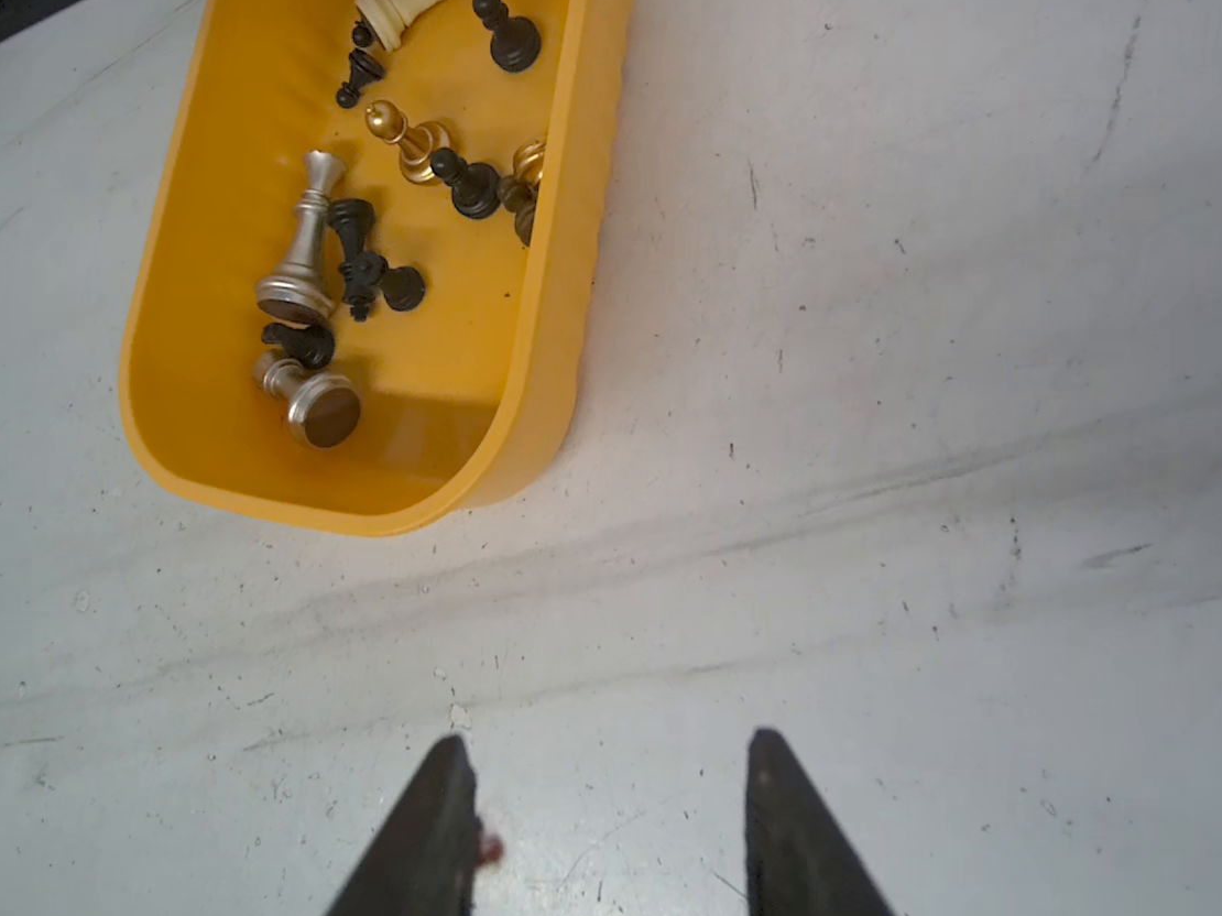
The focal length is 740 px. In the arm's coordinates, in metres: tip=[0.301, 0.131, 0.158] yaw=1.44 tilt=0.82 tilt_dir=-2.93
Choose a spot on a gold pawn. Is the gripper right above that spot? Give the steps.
Gold pawn: at (392, 128)
Spot straight below the gripper: (769, 677)
Gap right in the image ~ -0.131 m
Gap up in the image ~ 0.186 m
Image right, in the arm's axes = (cos(yaw), sin(yaw)) = (cos(1.44), sin(1.44)) = (0.130, 0.991)
Image up, in the arm's axes = (-sin(yaw), cos(yaw)) = (-0.991, 0.130)
Move = gap right * image right + gap up * image up = -0.131 * (0.130, 0.991) + 0.186 * (-0.991, 0.130) = (-0.201, -0.106) m
Goal = tip + move = (0.301, 0.131) + (-0.201, -0.106) = (0.100, 0.025) m
Length of the move = sqrt((-0.201)**2 + (-0.106)**2) = 0.227 m
Lined up (within 0.02 m)? 0.227 >= 0.02, so no
